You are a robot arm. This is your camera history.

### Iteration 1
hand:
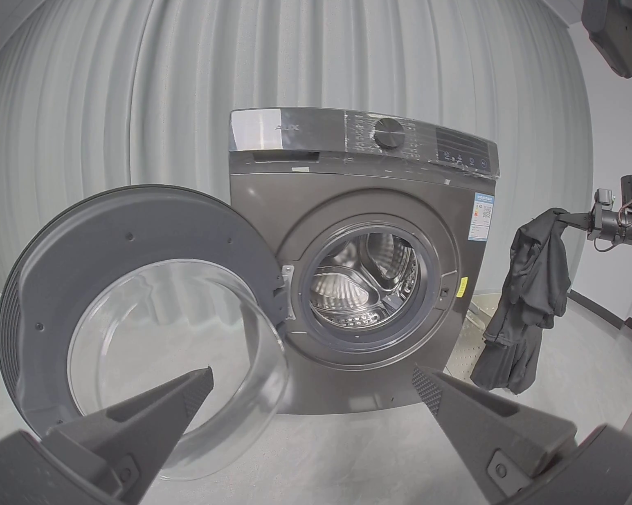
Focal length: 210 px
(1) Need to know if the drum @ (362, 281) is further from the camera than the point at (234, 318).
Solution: yes

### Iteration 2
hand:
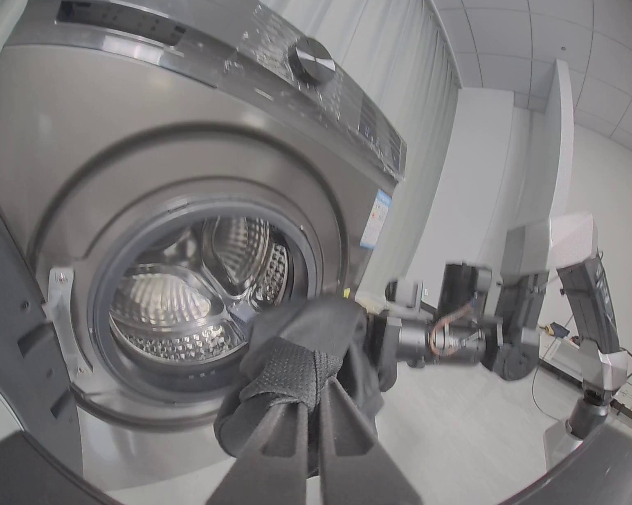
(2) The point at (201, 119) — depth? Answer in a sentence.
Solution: The estimated depth of the point at (201, 119) from the camera is 0.156 metres.
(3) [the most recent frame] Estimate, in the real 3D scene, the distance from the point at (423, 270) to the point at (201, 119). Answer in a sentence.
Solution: The vector from the point at (423, 270) to the point at (201, 119) has a length of 2.565 metres.
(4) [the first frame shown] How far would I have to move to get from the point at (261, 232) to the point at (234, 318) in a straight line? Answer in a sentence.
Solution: Between the point at (261, 232) and the point at (234, 318), the distance is 0.177 metres.
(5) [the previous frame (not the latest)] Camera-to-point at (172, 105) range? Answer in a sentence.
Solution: The camera is separated from the point at (172, 105) by 0.714 metres.
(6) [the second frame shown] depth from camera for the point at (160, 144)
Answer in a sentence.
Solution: In camera coordinates, the point at (160, 144) has a depth of 0.147 metres.
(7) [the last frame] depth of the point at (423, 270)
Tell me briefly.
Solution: The camera depth at the point at (423, 270) is 2.315 metres.
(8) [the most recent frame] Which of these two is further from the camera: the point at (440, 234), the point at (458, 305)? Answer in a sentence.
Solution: Seen from the camera, of the point at (440, 234) and the point at (458, 305) the further one is the point at (440, 234).
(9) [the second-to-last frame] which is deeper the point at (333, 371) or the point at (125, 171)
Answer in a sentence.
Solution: When the point at (333, 371) and the point at (125, 171) are compared by camera distance, the farther is the point at (125, 171).
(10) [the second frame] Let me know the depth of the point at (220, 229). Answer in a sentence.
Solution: The point at (220, 229) has a depth from the camera of 0.507 metres.
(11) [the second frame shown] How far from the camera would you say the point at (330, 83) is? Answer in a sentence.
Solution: Seen from the camera, the point at (330, 83) lies at a depth of 0.226 metres.
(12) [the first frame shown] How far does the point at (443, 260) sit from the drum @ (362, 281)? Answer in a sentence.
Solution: The segment joining the drum @ (362, 281) and the point at (443, 260) has a length of 0.362 metres.
